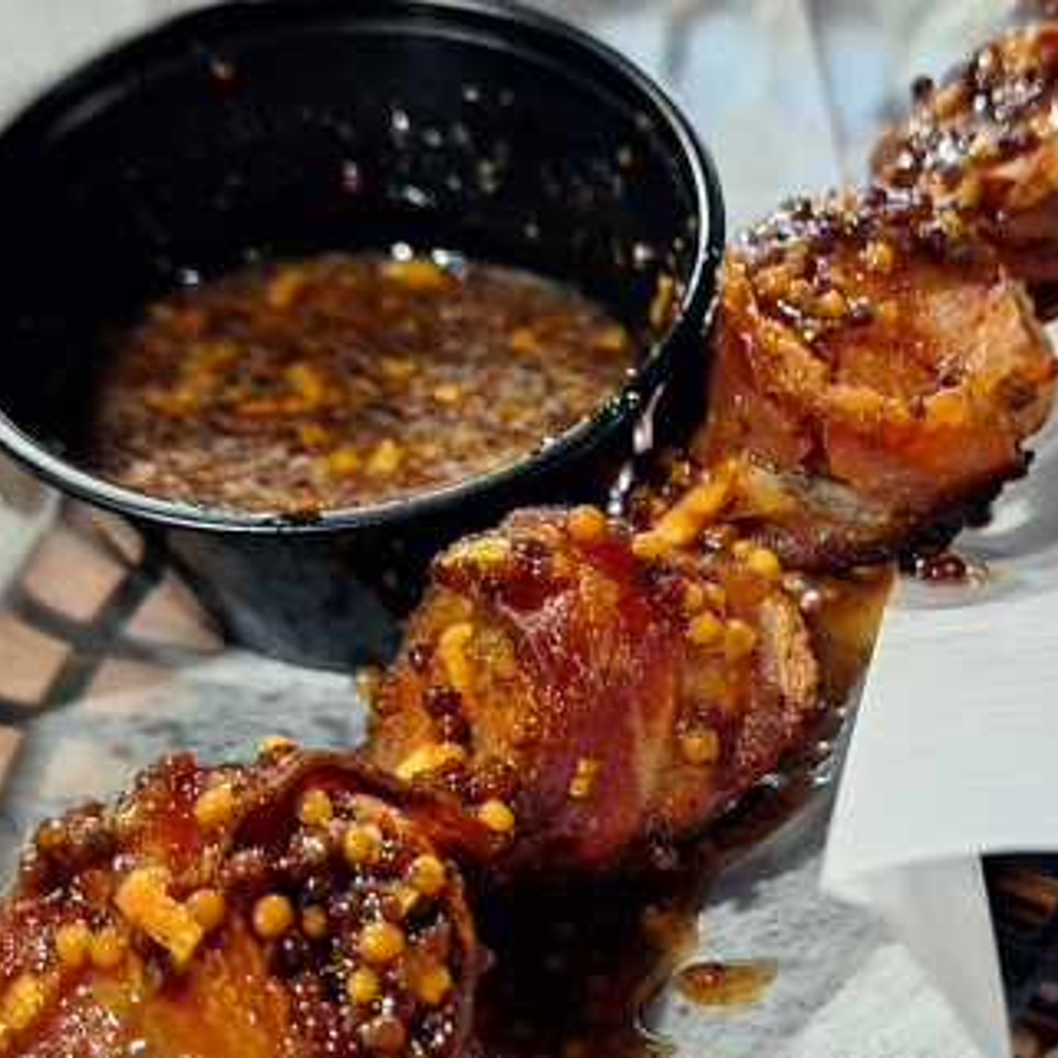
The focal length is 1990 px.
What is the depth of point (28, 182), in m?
0.192
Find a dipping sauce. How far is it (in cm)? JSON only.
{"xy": [344, 380], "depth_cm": 19.7}
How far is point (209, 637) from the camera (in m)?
0.178
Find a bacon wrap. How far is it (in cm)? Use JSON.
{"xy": [594, 690], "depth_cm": 13.9}
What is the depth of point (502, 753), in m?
0.137
